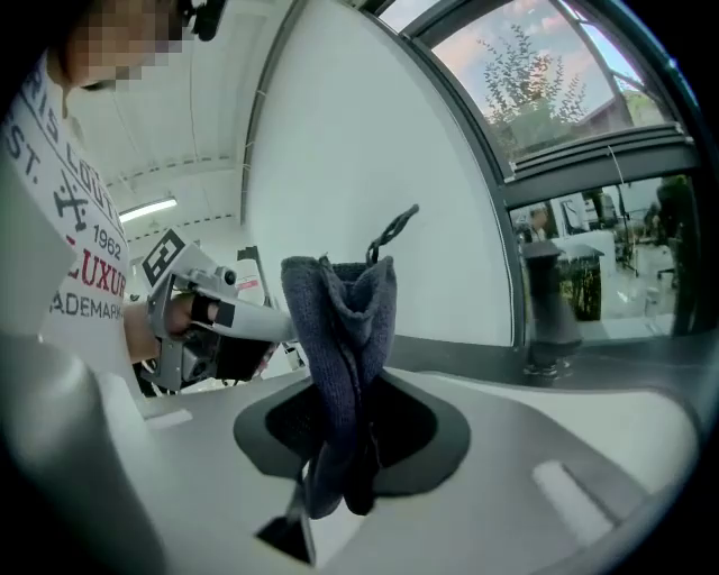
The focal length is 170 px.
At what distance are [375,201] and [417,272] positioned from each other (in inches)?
8.87

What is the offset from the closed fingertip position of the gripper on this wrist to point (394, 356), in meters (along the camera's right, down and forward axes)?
(0.096, 0.115, 0.257)

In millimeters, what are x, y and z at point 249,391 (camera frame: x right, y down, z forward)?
(-48, 49, 62)

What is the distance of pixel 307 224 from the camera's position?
81.3 cm

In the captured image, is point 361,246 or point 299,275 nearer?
point 299,275

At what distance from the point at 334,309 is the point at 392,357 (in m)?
0.333

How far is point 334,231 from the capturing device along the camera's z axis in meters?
0.641

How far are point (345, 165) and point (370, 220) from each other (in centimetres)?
22.1

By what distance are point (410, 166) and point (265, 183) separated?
151.8cm

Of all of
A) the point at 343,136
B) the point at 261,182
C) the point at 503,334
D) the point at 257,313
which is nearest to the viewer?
the point at 257,313

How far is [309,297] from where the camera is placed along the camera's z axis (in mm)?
79

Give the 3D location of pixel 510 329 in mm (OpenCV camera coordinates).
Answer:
(302, 91, 257)

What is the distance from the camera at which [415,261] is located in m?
0.394

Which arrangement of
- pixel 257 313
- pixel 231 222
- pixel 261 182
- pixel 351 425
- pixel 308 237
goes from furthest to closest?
pixel 231 222
pixel 261 182
pixel 308 237
pixel 257 313
pixel 351 425

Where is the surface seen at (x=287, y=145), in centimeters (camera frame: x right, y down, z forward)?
(-41.0, -82.3, 80.8)

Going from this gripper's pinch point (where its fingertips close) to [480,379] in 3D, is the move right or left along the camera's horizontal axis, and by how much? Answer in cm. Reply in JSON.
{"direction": "right", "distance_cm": 20.3}

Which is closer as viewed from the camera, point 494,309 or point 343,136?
point 494,309

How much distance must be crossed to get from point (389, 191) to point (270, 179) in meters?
1.280

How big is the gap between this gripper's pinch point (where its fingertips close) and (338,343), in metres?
0.035

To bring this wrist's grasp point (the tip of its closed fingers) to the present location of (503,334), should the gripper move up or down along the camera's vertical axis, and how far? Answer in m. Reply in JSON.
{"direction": "down", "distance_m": 0.050}

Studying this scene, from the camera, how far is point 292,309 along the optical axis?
0.080 m

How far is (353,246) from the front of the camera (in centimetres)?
57.2

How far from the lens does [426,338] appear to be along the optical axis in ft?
1.279

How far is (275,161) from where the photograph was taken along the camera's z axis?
1.009m

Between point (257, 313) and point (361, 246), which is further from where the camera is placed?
point (361, 246)

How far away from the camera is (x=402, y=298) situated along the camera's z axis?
454 mm

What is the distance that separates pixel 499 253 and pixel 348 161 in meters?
0.497
